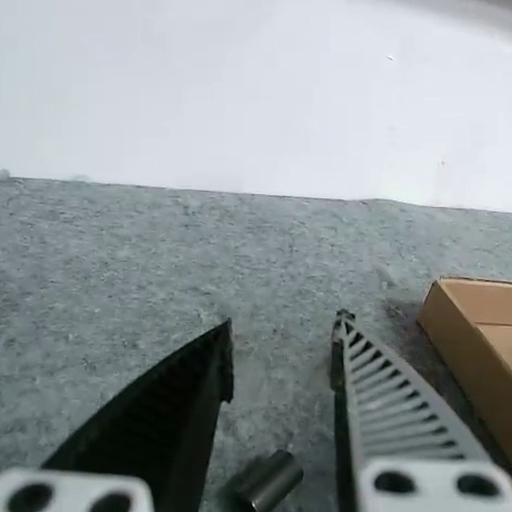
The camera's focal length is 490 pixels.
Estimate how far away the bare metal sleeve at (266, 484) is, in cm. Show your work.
Actual span ≈ 1.8 cm
Endpoints: (252, 470), (281, 499)
Span in pixels = sqrt((281 - 252)^2 + (499 - 470)^2) = 41 px
Distance from the camera = focal length * actual span / span in pixels = 490 * 1.8 / 41 = 21.5 cm
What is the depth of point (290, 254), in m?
0.406
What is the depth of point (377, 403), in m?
0.101
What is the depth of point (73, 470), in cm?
8.0
